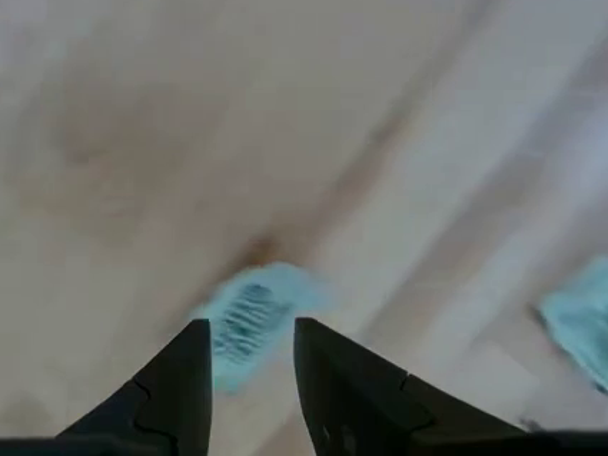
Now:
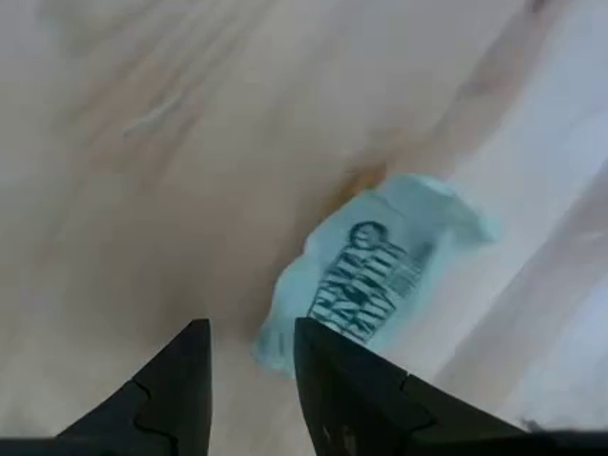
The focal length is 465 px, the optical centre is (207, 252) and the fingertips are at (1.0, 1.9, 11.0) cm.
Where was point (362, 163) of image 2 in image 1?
[259, 234]
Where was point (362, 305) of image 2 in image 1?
[246, 337]
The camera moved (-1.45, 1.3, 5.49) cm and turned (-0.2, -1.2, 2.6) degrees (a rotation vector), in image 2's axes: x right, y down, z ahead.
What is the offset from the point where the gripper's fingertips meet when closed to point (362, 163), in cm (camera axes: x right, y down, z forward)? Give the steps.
In image 1: (259, 234)
Lens distortion: small
With the camera's turn undone = (259, 234) rotated by (0.2, 1.2, -2.6) degrees = (268, 230)
Shift in x = 268 - 362 = -94 px
Pixels from centre = 268 - 207 = 61 px
Depth = (focal length * move right - pixels from centre * move ahead) / shift = (465 * (-1.45) - 61 * 5.49) / (-94) = (-674.25 - 334.89) / (-94) = -1009.14 / (-94) = 10.7 cm
Right of the camera = (x - centre x) * depth / focal length = (362 - 207) * 10.7 / 465 = 3.6 cm
Down from the camera = (y - centre y) * depth / focal length = (163 - 252) * 10.7 / 465 = -2.0 cm
Offset = (right, down, depth) - fingertips = (3.6, -2.0, 10.7) - (1.0, 1.9, 11.0) = (2.6, -3.9, -0.3) cm
Between the fingers? no
